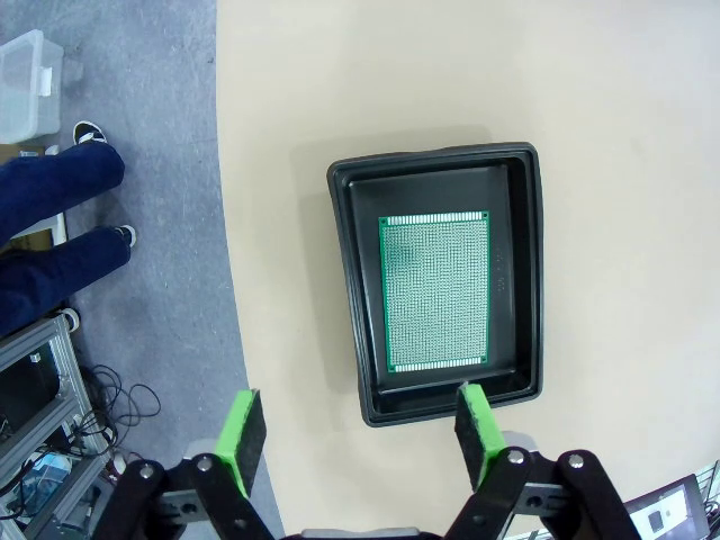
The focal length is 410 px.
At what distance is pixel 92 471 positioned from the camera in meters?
1.124

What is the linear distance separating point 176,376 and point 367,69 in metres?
1.278

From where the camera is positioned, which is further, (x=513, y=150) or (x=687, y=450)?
(x=687, y=450)

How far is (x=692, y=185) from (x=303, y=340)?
1.225 ft

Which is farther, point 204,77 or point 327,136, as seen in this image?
point 204,77

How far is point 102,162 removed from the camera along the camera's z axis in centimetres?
91.9

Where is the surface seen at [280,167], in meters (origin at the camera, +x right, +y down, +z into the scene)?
(-0.055, -0.075, 0.270)

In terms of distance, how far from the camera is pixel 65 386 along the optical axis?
1.070m

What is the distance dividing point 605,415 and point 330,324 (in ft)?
0.929

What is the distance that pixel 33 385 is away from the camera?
935 millimetres

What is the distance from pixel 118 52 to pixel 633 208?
53.62 inches

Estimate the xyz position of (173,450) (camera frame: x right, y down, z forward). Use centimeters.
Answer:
(-71.7, 67.2, 134.6)

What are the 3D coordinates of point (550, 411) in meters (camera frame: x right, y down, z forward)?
(0.172, 0.123, 0.325)

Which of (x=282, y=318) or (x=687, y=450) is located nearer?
(x=282, y=318)

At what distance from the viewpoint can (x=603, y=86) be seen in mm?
257

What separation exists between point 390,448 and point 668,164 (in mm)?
350

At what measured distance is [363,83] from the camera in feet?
0.844

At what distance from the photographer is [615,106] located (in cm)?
26.0

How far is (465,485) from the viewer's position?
0.344 meters

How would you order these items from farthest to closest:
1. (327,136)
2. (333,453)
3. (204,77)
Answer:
(204,77) > (333,453) > (327,136)

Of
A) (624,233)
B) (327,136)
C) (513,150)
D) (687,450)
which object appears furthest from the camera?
(687,450)

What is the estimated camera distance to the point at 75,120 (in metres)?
1.014

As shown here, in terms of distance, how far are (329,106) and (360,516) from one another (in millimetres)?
365
